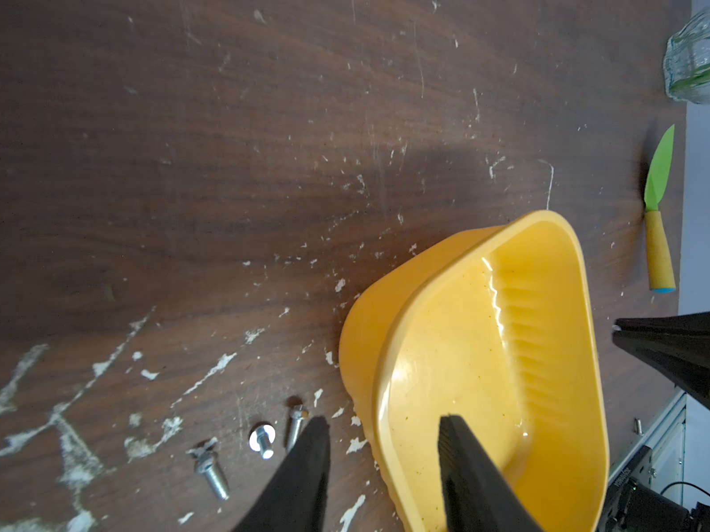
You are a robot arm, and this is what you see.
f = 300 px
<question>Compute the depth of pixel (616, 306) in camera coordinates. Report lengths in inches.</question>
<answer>about 13.9 inches</answer>
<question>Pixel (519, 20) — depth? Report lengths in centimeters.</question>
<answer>about 22.9 centimeters</answer>
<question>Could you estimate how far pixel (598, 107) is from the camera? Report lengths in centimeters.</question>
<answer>about 30.0 centimeters</answer>
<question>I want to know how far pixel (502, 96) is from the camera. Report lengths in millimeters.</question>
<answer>about 226 millimeters</answer>
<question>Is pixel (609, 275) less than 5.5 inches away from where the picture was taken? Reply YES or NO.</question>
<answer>NO</answer>
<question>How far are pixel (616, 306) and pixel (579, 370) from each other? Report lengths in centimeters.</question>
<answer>about 23.4 centimeters</answer>
